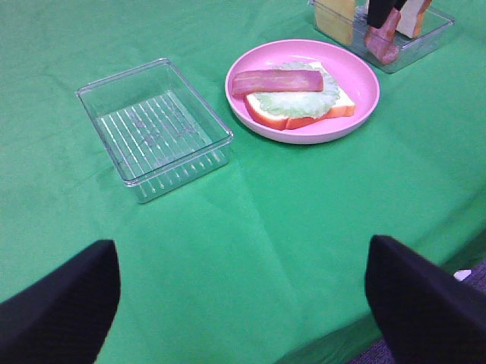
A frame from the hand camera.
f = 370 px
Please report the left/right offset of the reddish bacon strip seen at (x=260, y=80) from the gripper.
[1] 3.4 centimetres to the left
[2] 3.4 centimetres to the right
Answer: [2] 3.4 centimetres to the right
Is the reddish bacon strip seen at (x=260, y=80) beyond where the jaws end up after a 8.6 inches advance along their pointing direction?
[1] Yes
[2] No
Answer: [1] Yes
